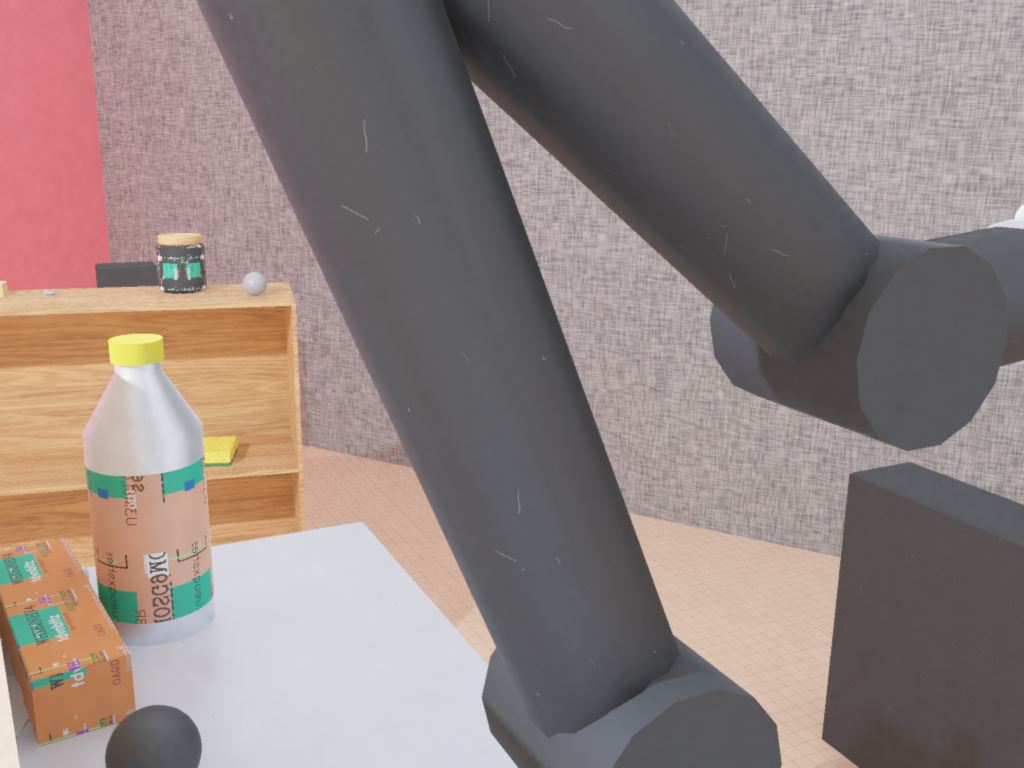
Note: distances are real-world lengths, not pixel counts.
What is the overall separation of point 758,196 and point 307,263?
3557 mm

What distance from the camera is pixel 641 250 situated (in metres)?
3.032

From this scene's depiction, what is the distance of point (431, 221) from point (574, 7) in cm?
6.0

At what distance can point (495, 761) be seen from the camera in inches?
19.32

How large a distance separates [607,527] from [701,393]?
2.842 m

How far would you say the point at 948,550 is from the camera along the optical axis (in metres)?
1.703

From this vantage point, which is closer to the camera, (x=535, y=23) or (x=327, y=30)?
(x=327, y=30)

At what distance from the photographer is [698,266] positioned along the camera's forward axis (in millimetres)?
277

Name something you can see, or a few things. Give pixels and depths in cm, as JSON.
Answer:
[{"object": "bottle", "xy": [148, 500], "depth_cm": 57.3}]

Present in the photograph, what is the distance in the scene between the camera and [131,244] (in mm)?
4140

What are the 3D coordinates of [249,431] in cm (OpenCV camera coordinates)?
(-52.7, 9.5, 196.5)

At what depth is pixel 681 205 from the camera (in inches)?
10.11

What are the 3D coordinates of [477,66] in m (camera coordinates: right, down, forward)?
(-0.008, -0.075, 0.231)

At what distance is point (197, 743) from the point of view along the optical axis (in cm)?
45.8

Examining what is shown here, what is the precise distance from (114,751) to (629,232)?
2.727 m

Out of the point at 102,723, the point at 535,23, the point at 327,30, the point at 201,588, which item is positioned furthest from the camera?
the point at 201,588

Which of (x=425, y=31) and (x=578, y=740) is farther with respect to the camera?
(x=578, y=740)

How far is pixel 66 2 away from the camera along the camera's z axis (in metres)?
3.882
